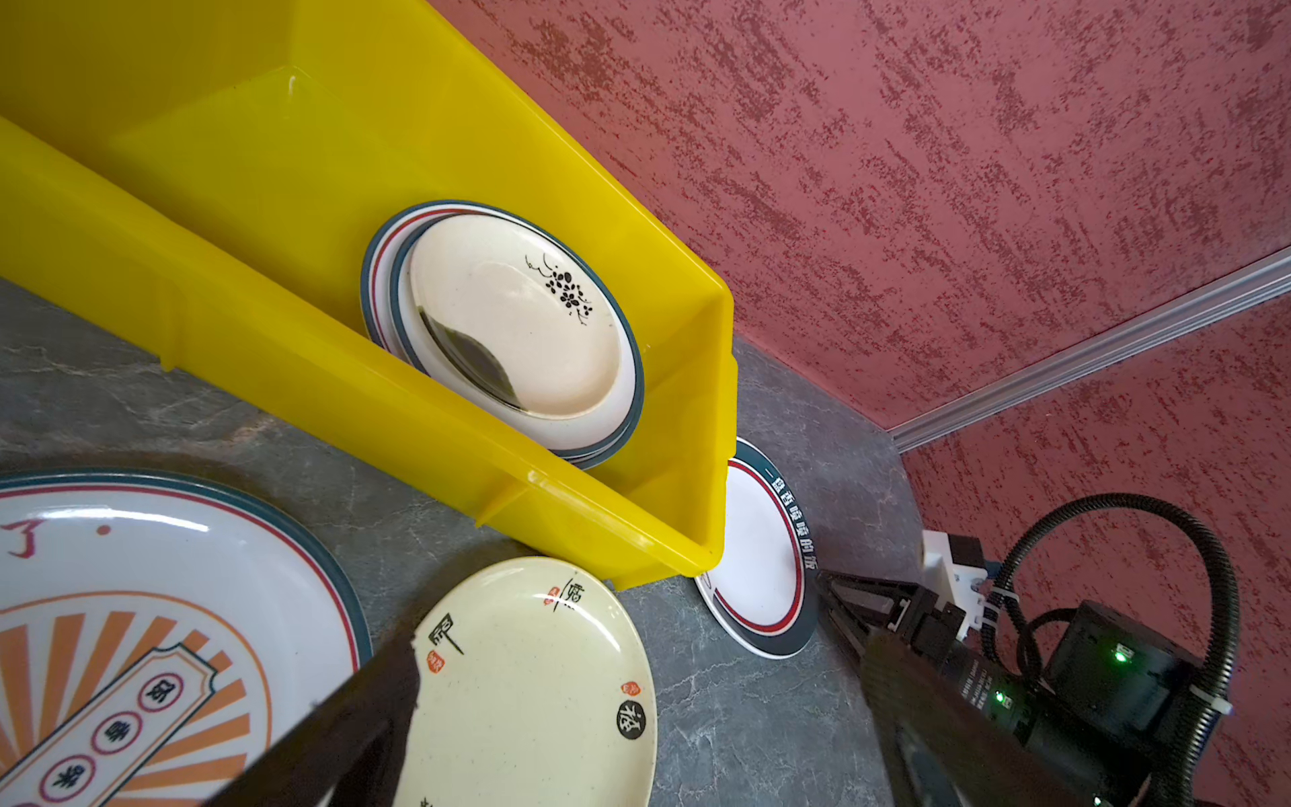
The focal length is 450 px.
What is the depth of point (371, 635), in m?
0.214
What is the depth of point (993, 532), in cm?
69.9
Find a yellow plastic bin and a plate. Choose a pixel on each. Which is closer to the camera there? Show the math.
Yellow plastic bin: pixel (217, 138), depth ≈ 26.2 cm
Plate: pixel (760, 590), depth ≈ 39.5 cm
Depths: 26.2 < 39.5
Closer: yellow plastic bin
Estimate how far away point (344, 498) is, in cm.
23.2
